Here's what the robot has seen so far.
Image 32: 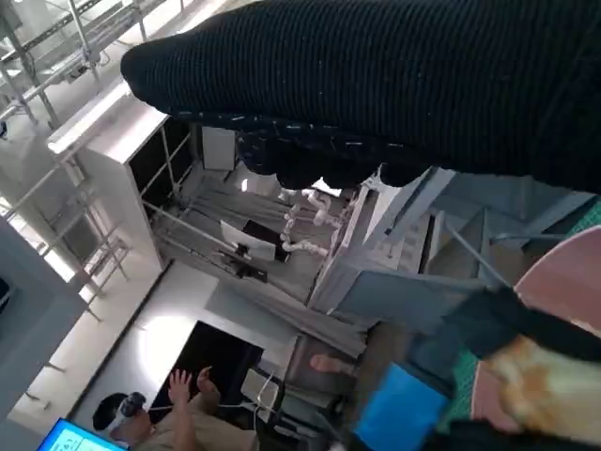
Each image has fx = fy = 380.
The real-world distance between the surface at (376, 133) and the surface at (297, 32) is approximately 26 millimeters.
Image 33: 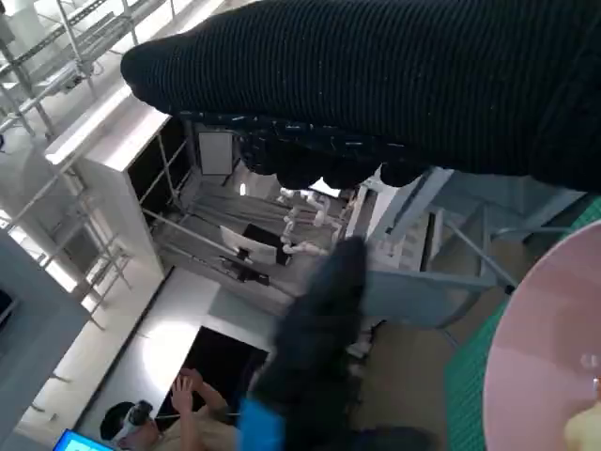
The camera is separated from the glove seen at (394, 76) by 72 millimeters.
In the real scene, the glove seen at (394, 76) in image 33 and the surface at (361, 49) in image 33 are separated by 9 millimeters, point to point.
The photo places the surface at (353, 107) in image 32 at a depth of 76 millimeters.
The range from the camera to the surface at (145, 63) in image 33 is 87 millimeters.
